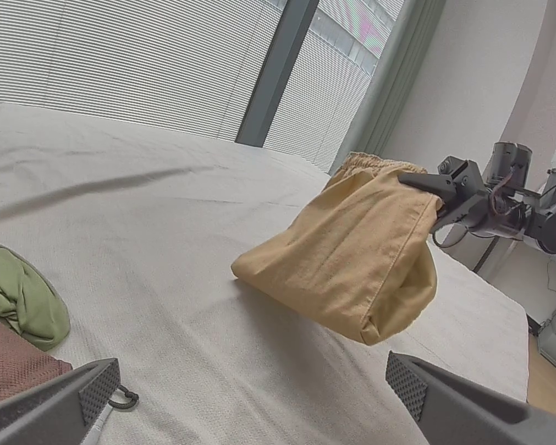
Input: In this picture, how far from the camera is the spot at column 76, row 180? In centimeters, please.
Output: 45.9 cm
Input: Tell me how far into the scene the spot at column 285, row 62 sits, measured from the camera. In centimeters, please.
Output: 135.2 cm
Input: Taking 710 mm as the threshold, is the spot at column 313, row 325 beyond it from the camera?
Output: no
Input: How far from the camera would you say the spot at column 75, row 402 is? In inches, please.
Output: 2.2 in
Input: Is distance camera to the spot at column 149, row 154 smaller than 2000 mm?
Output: yes
